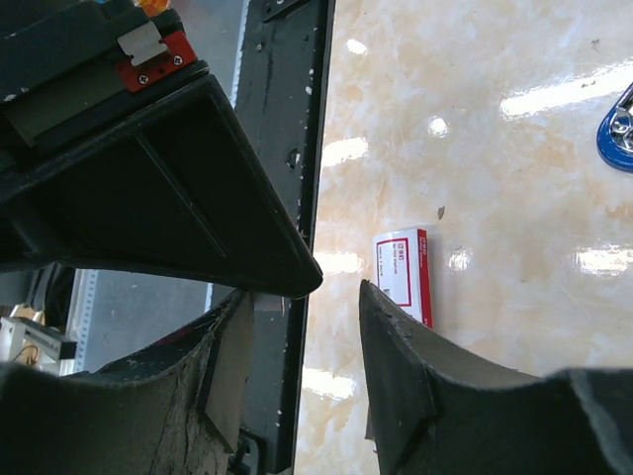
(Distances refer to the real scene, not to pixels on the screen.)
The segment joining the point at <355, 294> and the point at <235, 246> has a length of 0.176 metres.
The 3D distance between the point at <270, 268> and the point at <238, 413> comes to 0.047 metres.
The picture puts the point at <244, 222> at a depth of 0.123 metres.
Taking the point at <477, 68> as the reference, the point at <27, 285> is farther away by 0.778 metres.
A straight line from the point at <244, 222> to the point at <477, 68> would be 0.209 metres long.
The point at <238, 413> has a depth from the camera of 0.120 metres.
